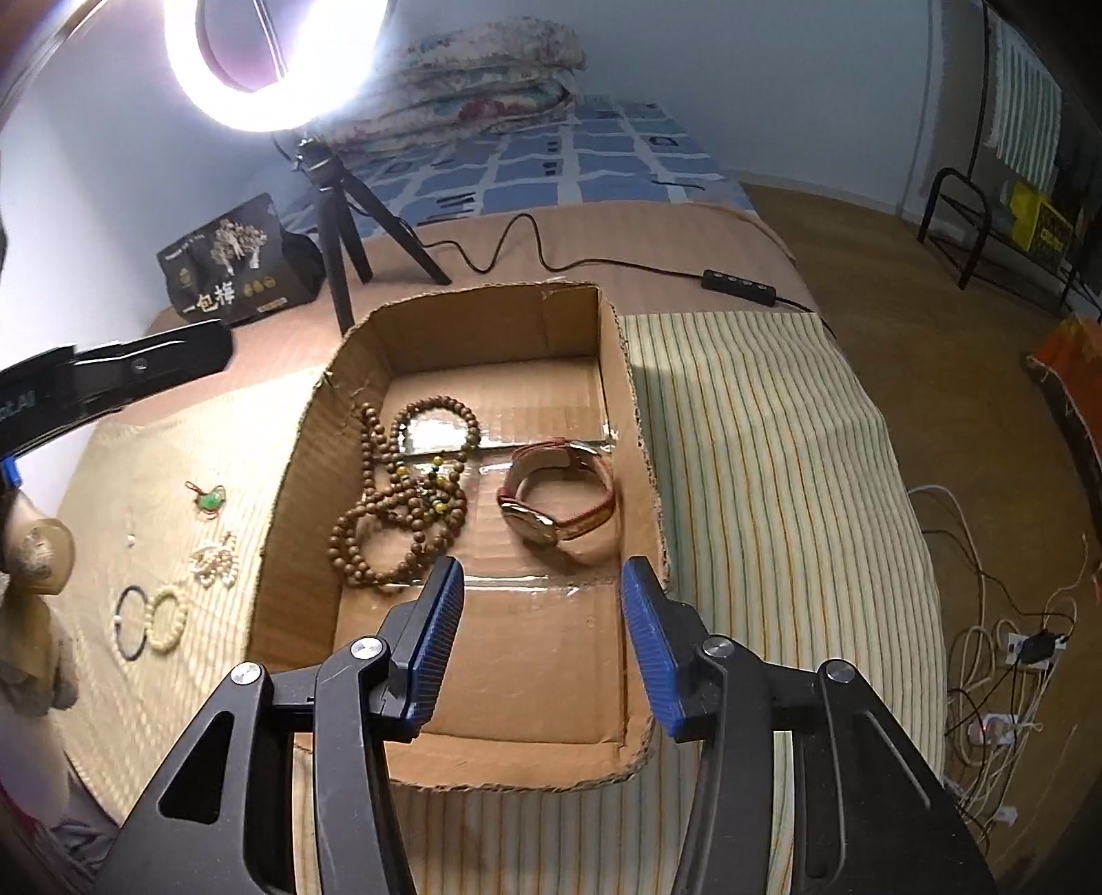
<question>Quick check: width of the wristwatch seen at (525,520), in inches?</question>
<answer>2.3in</answer>
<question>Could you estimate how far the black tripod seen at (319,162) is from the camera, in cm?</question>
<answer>24.9cm</answer>
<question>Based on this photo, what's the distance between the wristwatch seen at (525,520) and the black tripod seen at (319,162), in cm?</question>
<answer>32.8cm</answer>
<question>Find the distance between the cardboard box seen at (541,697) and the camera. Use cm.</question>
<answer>17.1cm</answer>
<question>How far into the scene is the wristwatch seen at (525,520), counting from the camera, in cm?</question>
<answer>20.4cm</answer>
